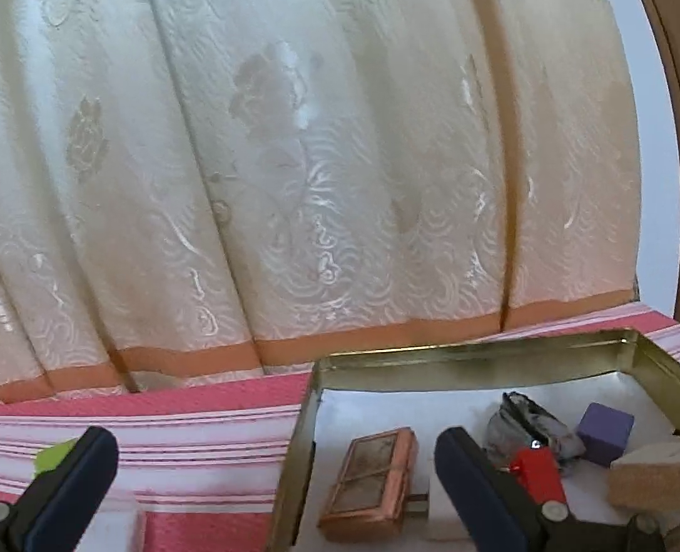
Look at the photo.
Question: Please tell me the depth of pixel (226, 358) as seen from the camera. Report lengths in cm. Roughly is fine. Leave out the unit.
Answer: 35

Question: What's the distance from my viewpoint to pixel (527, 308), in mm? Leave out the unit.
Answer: 399

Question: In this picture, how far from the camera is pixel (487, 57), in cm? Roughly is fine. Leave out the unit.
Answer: 32

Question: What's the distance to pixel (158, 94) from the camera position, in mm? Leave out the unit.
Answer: 273

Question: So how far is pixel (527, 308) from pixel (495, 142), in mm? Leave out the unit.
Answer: 183

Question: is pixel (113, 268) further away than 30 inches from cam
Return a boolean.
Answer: false

